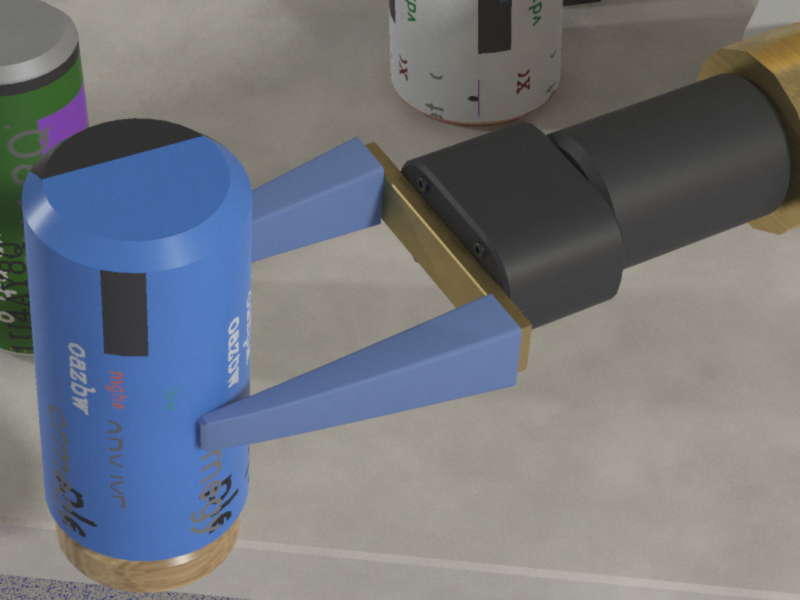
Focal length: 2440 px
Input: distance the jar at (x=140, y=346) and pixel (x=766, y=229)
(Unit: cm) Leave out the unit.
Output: 24.6
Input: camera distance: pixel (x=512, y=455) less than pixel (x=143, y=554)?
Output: no
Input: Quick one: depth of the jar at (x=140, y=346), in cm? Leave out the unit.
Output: 67.3
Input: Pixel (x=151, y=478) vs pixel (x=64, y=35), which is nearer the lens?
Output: pixel (x=151, y=478)
